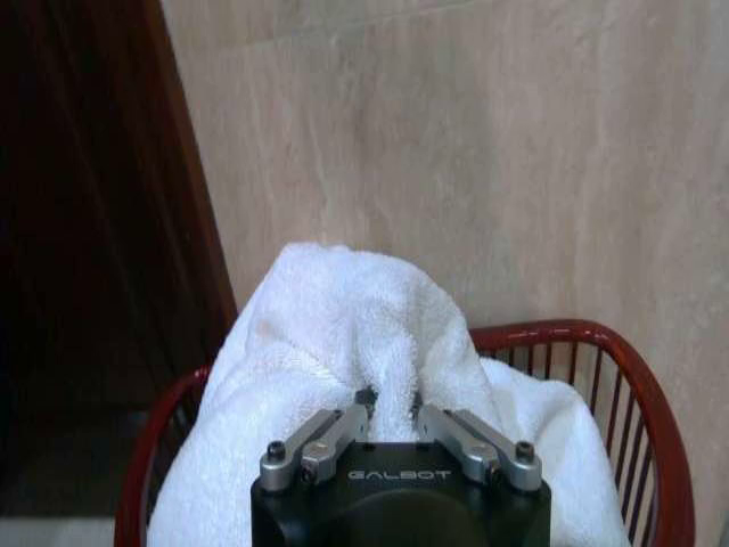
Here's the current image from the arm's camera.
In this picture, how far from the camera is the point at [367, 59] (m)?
Around 0.266 metres
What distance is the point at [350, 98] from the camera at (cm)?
Around 27.6 centimetres
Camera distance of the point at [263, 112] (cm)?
Around 28.6 centimetres
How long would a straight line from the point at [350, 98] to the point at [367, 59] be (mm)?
Around 24 millimetres
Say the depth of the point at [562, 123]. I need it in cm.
Around 26.6 centimetres
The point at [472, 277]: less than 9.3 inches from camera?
No
